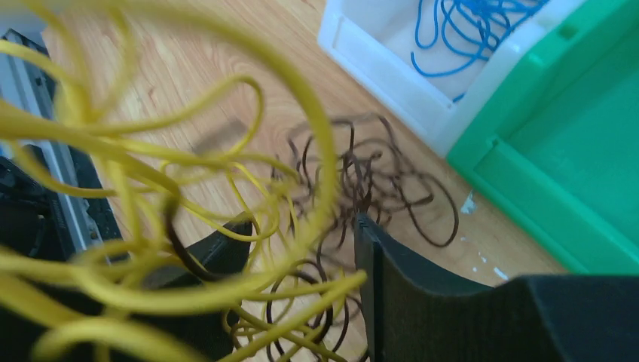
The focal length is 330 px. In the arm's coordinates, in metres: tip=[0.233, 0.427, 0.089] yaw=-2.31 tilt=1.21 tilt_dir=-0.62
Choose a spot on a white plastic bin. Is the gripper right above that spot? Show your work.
White plastic bin: pixel (365, 38)
Where the gripper would land: (340, 242)
Gap right in the image ≈ 0.030 m
Gap up in the image ≈ 0.117 m
Image right, in the arm's axes = (cos(yaw), sin(yaw)) = (cos(-2.31), sin(-2.31)) = (-0.674, -0.739)
Image up, in the arm's axes = (-sin(yaw), cos(yaw)) = (0.739, -0.674)
Move = gap right × image right + gap up × image up = 0.030 × (-0.674, -0.739) + 0.117 × (0.739, -0.674) = (0.066, -0.101) m
New position = tip + move = (0.233, 0.427) + (0.066, -0.101) = (0.299, 0.326) m
Distance to move = √(0.066² + (-0.101)²) = 0.121 m
Lined up (within 0.02 m)? 0.121 ≥ 0.02, so no
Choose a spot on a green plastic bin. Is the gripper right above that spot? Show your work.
Green plastic bin: pixel (544, 154)
Where the gripper would land: (340, 242)
Gap right in the image ≈ 0.125 m
Gap up in the image ≈ 0.045 m
Image right, in the arm's axes = (cos(yaw), sin(yaw)) = (cos(-2.31), sin(-2.31)) = (-0.674, -0.739)
Image up, in the arm's axes = (-sin(yaw), cos(yaw)) = (0.739, -0.674)
Move = gap right × image right + gap up × image up = 0.125 × (-0.674, -0.739) + 0.045 × (0.739, -0.674) = (-0.051, -0.123) m
New position = tip + move = (0.233, 0.427) + (-0.051, -0.123) = (0.182, 0.304) m
Distance to move = √((-0.051)² + (-0.123)²) = 0.133 m
Lined up (within 0.02 m)? 0.133 ≥ 0.02, so no
